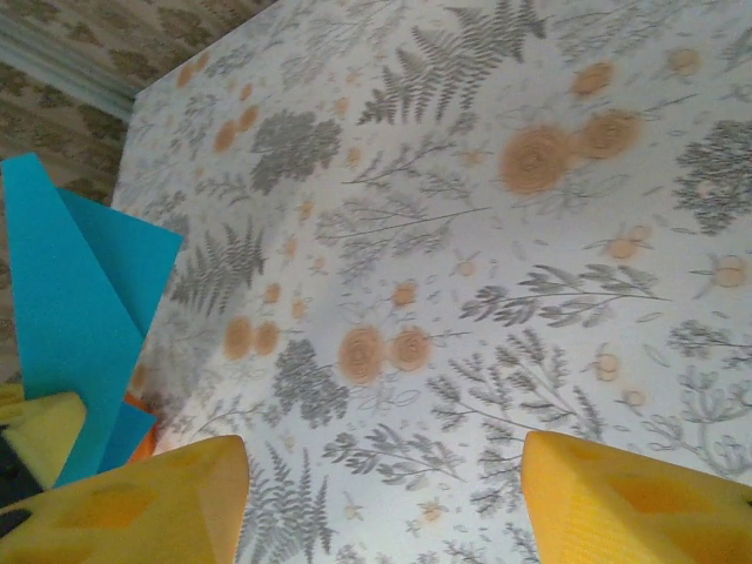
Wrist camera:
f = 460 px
Left or right of the claw is the teal paper seen at (89, 264)? Answer: Left
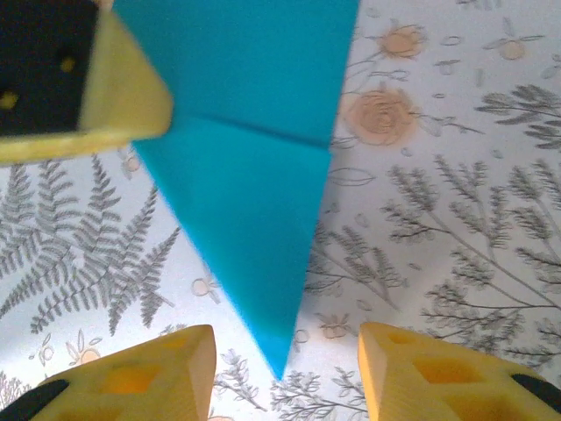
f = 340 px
Left or right of the claw is the teal-blue paper seen at (252, 69)? Answer: Left
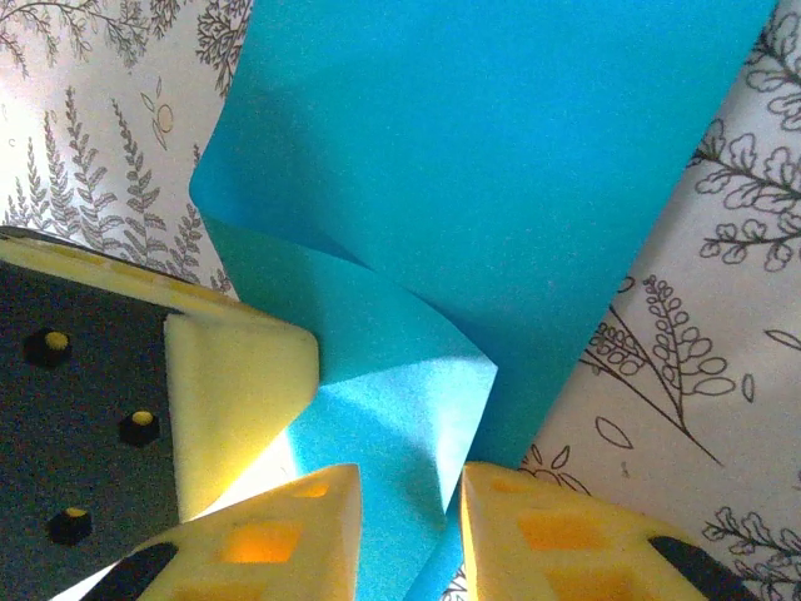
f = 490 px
Left or right of the claw is the teal paper sheet seen at (482, 153)? Answer: Right
